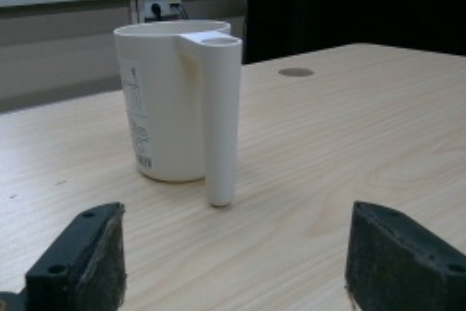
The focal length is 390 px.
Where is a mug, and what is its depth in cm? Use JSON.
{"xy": [181, 56], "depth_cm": 22.1}
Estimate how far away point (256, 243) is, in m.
0.21
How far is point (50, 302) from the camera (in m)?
0.07
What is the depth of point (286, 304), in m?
0.17
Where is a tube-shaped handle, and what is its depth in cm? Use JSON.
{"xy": [211, 49], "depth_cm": 18.7}
